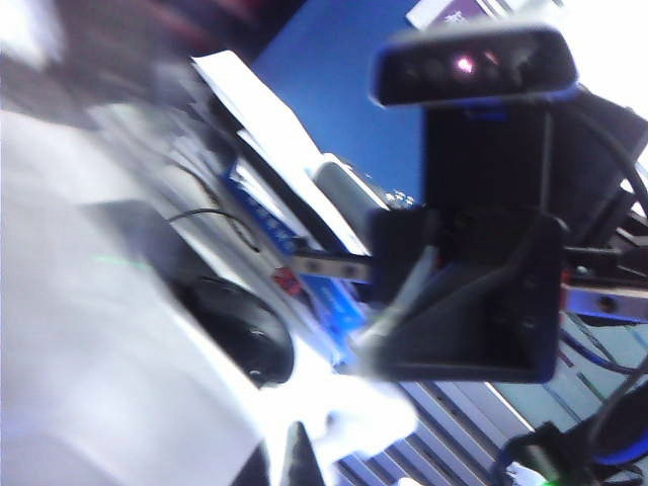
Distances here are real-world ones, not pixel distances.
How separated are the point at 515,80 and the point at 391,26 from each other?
1.899 ft

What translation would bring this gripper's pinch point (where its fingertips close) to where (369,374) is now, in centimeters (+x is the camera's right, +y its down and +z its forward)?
(1.9, -0.4, 2.6)

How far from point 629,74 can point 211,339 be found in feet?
2.437

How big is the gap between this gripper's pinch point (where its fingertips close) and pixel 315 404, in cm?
35.8

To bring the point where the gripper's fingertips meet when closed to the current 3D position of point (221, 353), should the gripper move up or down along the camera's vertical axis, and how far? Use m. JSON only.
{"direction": "down", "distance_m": 0.050}

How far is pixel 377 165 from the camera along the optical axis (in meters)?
0.719

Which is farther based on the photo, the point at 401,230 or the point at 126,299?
the point at 126,299

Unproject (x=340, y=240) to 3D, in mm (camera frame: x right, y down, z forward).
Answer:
(9, -4, 492)

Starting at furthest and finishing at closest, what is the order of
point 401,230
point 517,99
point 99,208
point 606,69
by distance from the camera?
point 606,69 > point 99,208 > point 401,230 > point 517,99

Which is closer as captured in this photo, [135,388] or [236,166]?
[135,388]

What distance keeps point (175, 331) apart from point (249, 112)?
257 mm

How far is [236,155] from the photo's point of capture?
51.7 centimetres

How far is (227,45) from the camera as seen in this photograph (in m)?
0.606

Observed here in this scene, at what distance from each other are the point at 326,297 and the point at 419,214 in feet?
1.154

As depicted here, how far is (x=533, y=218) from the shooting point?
15.7 cm

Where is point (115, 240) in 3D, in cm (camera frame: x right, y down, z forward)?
(-17.3, -0.3, 36.9)

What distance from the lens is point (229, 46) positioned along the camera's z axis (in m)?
0.611

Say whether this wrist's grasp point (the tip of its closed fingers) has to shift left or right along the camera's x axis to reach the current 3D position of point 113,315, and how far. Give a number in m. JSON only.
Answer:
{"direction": "left", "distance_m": 0.137}

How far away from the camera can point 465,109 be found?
0.177m

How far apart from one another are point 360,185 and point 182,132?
21.1cm

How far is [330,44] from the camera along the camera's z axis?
67.7 cm

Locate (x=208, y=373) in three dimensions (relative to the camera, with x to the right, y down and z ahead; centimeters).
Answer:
(-9.2, 9.6, 34.2)

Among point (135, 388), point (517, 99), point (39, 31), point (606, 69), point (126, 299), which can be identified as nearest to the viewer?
point (517, 99)

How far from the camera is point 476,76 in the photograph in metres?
0.156

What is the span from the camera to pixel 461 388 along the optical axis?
0.862 metres

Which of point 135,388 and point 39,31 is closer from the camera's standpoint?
point 135,388

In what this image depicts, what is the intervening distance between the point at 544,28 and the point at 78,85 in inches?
19.21
